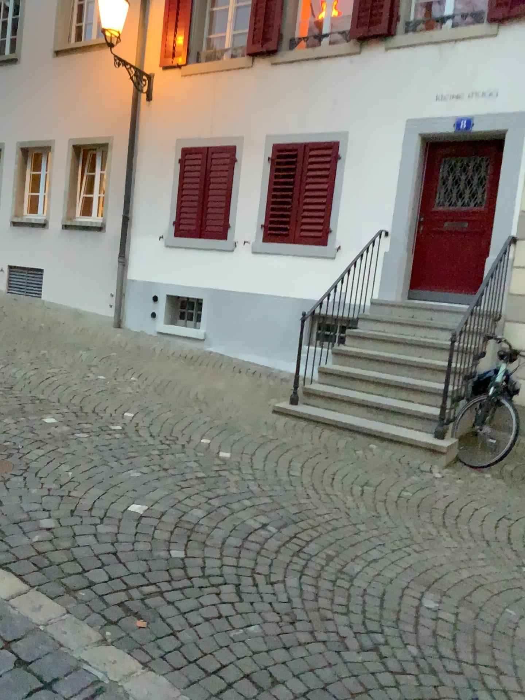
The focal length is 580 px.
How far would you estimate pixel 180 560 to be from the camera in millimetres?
2760

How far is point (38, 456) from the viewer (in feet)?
12.2

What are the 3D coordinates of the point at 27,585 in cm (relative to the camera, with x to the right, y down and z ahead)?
(-95, 98, 235)

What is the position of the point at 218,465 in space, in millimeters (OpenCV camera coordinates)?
(-305, 874, 4137)

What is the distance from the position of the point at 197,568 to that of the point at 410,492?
2.04 meters

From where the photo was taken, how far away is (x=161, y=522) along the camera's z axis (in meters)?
3.11

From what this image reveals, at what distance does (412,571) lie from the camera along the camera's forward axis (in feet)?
9.97

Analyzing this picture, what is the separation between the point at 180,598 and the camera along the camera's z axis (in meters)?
2.46

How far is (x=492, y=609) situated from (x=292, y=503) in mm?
1290

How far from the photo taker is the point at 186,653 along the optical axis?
2137mm

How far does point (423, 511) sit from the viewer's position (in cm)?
389

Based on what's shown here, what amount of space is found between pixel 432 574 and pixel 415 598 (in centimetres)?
31

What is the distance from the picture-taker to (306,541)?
10.4 ft

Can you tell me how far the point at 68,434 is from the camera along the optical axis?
4203 millimetres

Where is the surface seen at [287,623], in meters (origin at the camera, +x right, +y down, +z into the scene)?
(0.11, 1.17, 2.42)
